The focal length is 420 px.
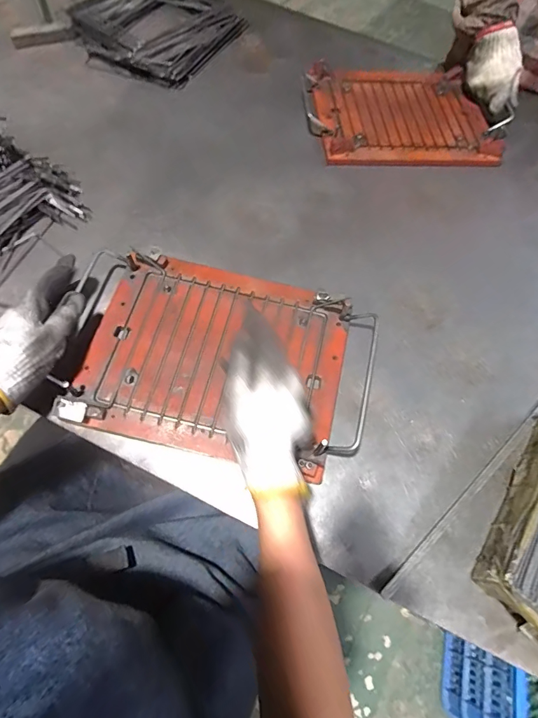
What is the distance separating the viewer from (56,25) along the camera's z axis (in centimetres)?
76.7

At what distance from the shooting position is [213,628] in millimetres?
447

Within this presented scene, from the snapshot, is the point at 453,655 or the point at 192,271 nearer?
the point at 192,271

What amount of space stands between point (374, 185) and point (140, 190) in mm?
366

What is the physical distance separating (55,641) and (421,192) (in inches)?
27.91

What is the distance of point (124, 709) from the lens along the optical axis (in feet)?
0.776

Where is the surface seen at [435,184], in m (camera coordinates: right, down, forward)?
(0.271, -0.283, 0.677)

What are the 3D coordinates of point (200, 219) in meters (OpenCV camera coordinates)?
(-0.101, -0.206, 0.617)

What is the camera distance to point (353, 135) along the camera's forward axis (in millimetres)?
705

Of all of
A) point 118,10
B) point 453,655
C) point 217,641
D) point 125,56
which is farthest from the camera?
point 453,655

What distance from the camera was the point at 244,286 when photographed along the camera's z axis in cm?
55.4

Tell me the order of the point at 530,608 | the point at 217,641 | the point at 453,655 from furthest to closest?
the point at 453,655, the point at 217,641, the point at 530,608

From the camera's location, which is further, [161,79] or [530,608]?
[161,79]

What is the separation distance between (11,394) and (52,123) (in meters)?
0.507

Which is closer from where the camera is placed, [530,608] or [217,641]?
[530,608]

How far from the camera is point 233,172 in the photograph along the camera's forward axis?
0.649 meters

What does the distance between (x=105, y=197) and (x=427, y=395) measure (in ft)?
1.764

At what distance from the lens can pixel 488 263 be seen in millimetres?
623

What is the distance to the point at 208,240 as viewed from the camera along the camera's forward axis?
0.605m

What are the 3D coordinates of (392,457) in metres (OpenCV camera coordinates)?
(0.145, 0.116, 0.488)

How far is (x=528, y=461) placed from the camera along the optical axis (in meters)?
0.479

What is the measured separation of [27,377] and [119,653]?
0.911ft

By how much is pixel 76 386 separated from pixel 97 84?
0.571 meters
